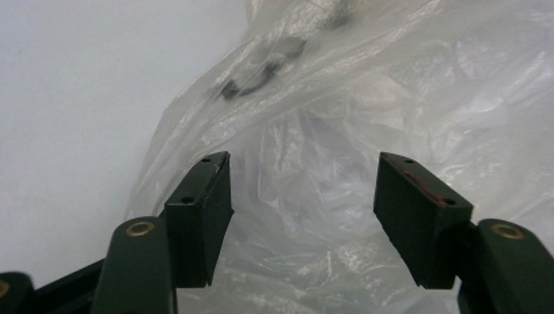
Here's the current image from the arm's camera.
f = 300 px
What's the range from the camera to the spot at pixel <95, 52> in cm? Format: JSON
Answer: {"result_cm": 14.6}
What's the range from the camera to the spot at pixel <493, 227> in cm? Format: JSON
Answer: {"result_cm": 6.7}
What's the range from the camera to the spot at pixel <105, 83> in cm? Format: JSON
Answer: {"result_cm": 13.9}
